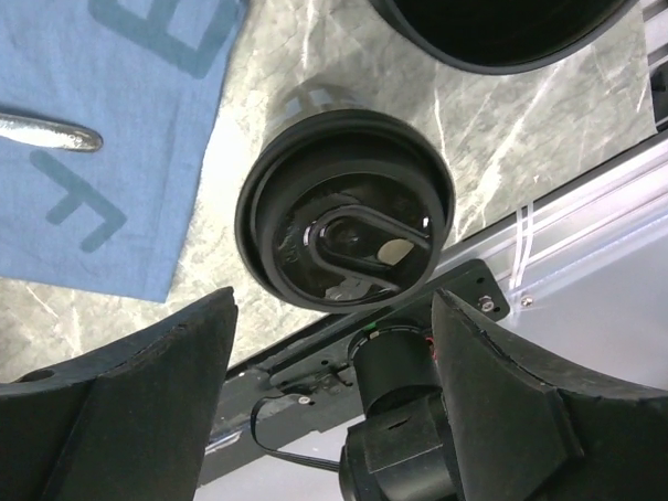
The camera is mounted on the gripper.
How much distance separates the camera from the spot at pixel (165, 155)? (Unit: mm) -> around 240 millimetres
Which one's nearer, the spot at pixel (83, 50) or the spot at pixel (634, 258)? -> the spot at pixel (83, 50)
Can you tell how far the spot at pixel (552, 81) is from the camera? (Unit: mm) -> around 248 millimetres
